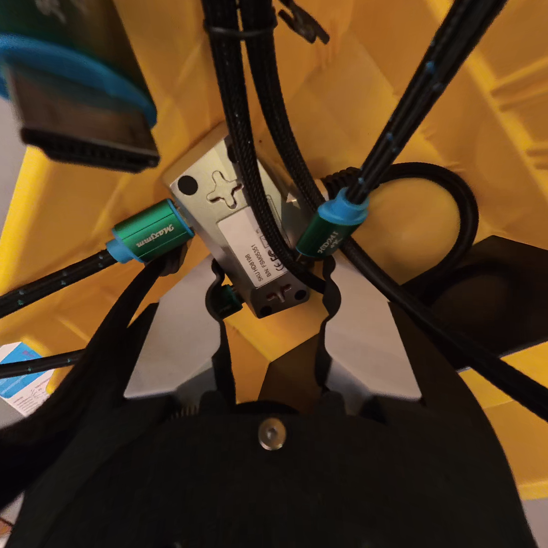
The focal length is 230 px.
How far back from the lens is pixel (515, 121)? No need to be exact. Roughly 7 cm.
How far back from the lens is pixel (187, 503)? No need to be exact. Roughly 4 cm.
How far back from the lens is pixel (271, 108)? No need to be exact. Roughly 7 cm.
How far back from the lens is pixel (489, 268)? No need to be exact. Roughly 11 cm.
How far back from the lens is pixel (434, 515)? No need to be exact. Roughly 4 cm.
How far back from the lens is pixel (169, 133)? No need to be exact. Roughly 8 cm.
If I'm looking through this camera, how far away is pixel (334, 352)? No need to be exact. 7 cm, roughly.
